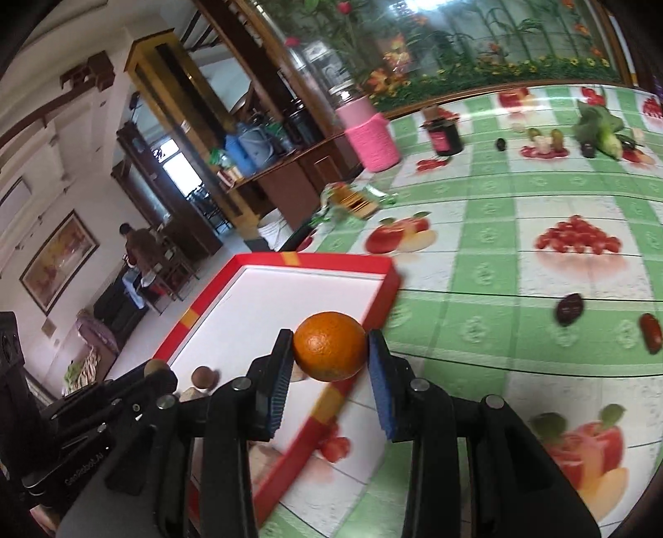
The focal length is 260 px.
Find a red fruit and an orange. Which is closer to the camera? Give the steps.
Red fruit: at (337, 449), depth ~ 13.9 cm
Orange: at (330, 342), depth ~ 10.2 cm
Comparison: 10.2 < 13.9
Closer to the camera: orange
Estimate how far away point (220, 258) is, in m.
3.15
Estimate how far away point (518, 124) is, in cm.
31.4
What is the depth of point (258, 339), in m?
0.25
